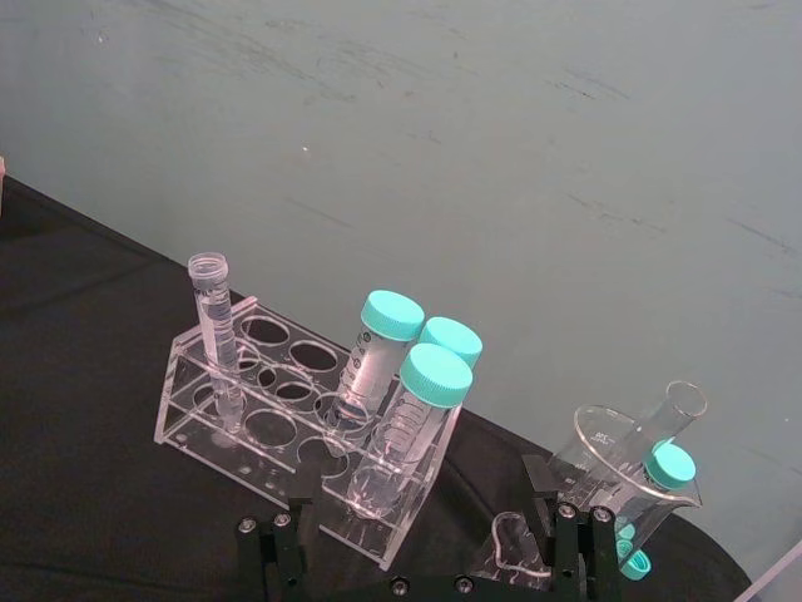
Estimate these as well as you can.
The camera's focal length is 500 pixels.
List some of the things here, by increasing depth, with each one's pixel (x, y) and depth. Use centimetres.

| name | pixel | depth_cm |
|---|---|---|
| centrifuge tube with teal cap | [435, 381] | 22.9 |
| clear plastic test tube | [208, 272] | 23.9 |
| centrifuge tube with teal cap | [391, 321] | 26.2 |
| centrifuge tube with teal cap | [450, 334] | 26.8 |

